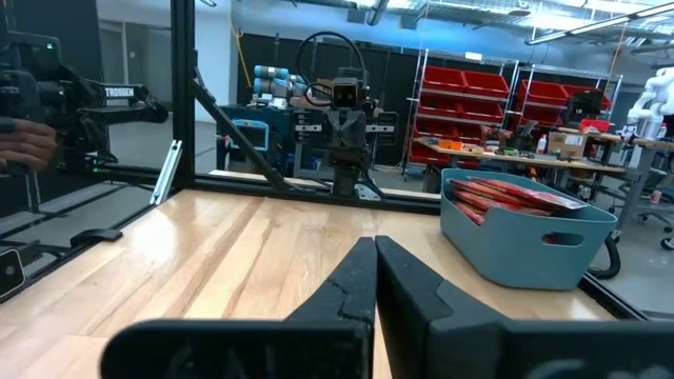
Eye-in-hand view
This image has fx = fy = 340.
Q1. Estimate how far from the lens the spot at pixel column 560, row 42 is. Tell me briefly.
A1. About 4.3 m.

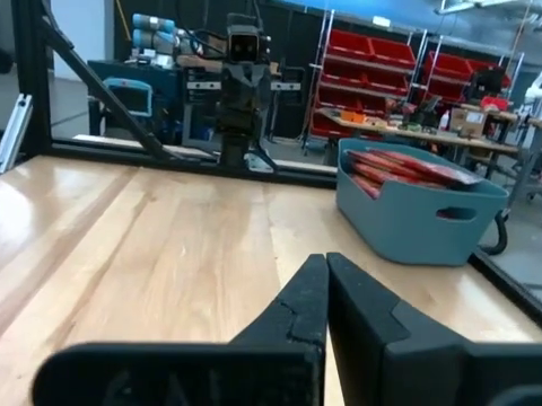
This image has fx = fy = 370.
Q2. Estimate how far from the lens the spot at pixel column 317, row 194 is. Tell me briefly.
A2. About 0.7 m.

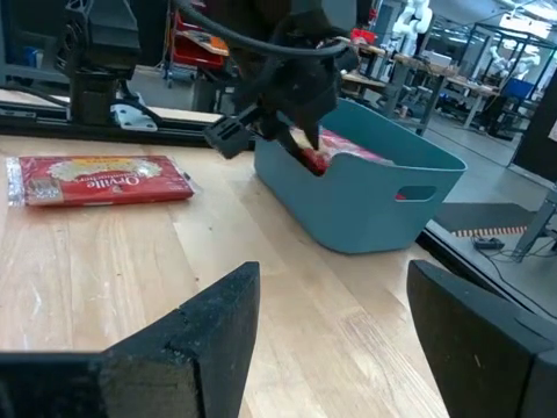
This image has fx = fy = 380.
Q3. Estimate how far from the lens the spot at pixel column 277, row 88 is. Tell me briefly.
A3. About 0.3 m.

